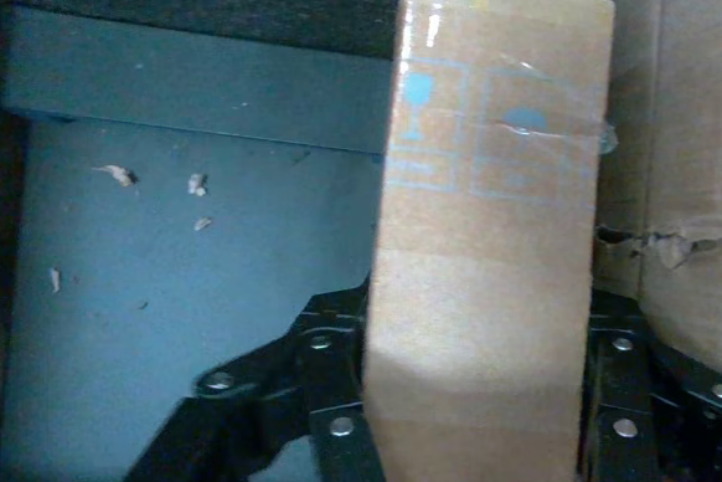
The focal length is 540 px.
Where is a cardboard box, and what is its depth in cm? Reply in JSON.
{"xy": [480, 280], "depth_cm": 11.6}
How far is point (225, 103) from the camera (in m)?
0.232
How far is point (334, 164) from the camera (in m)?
0.252
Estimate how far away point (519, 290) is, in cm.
11.6
